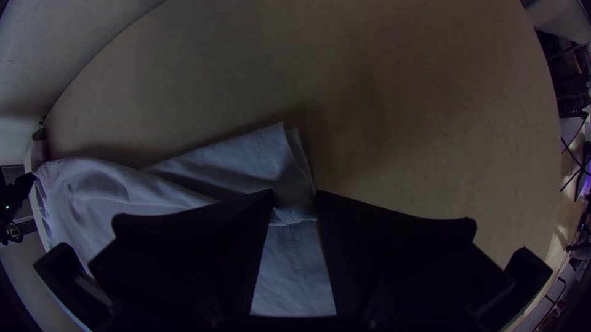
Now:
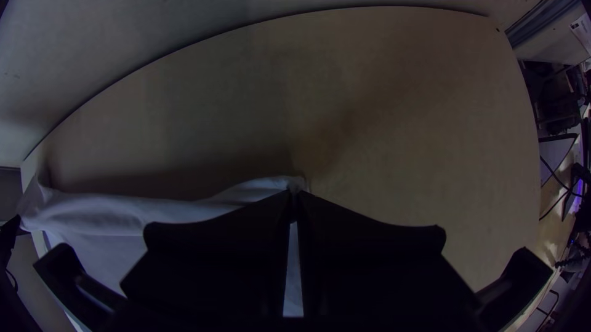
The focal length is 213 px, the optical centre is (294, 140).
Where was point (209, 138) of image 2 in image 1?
[189, 79]
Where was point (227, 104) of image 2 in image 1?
[208, 41]
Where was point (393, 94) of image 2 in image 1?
[395, 20]
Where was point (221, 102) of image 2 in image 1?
[202, 41]
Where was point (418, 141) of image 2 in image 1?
[432, 72]
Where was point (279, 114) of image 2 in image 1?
[264, 43]
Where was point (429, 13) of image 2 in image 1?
out of view
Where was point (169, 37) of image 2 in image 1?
out of view
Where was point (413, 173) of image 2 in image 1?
[429, 108]
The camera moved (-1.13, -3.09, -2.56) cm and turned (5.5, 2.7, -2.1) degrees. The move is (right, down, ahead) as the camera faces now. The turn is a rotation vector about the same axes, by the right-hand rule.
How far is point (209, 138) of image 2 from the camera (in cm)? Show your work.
Match in image 1: (189, 79)
Lens distortion: too large to triangulate
Depth ≈ 15.3 cm
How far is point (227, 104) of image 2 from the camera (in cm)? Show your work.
Match in image 1: (208, 41)
Lens distortion: too large to triangulate
Depth ≈ 15.5 cm
